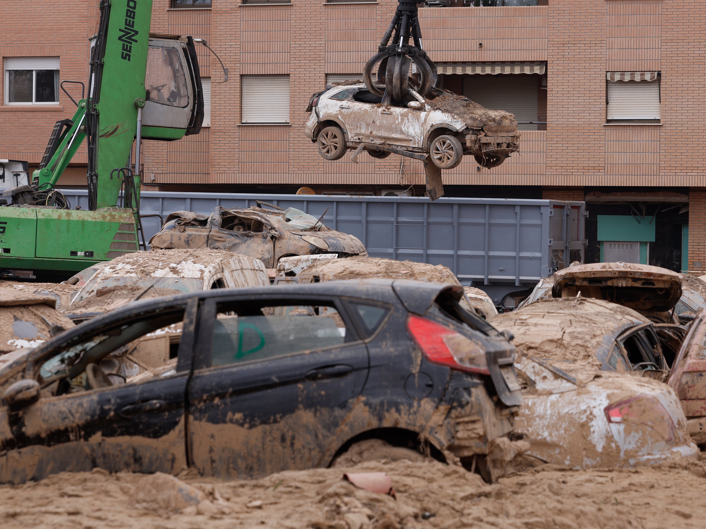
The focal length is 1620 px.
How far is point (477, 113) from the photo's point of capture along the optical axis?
88.0 ft

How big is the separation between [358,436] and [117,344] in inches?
73.7

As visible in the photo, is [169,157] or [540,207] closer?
[540,207]

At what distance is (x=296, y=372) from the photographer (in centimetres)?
863

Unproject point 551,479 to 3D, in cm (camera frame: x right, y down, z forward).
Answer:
(124, 135, 1013)

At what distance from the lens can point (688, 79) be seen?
48.8 metres

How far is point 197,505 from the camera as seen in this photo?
25.4 feet

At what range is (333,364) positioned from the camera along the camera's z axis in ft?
28.2

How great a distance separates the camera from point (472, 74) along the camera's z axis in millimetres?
50853

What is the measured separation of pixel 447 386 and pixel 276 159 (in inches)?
1747

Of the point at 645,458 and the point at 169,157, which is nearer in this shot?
the point at 645,458

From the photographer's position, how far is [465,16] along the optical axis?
164ft

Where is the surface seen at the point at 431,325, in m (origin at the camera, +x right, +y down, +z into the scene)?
(0.42, 0.32, 8.65)

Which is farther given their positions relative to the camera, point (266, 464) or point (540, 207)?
point (540, 207)

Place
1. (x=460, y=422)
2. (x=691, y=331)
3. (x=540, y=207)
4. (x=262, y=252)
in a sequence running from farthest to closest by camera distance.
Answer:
(x=540, y=207) > (x=262, y=252) > (x=691, y=331) > (x=460, y=422)

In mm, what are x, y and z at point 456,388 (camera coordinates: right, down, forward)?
(543, 649, 8450)

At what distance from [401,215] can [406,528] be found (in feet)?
105

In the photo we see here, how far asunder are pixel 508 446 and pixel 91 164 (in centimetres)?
1937

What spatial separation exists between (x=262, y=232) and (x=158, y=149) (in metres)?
22.8

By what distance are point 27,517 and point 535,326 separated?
21.8ft

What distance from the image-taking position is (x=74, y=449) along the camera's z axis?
8.77m

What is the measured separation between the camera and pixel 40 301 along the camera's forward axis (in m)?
15.7

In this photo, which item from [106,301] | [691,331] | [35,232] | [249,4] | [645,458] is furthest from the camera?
[249,4]
